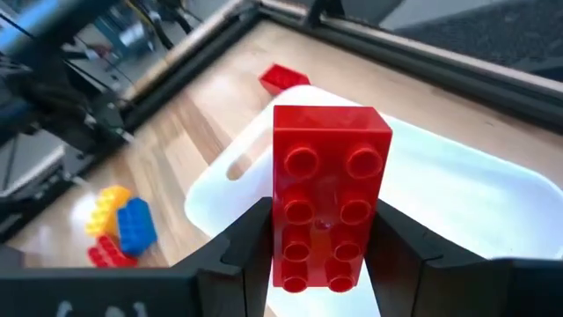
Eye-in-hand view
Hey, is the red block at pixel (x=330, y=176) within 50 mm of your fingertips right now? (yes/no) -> Yes
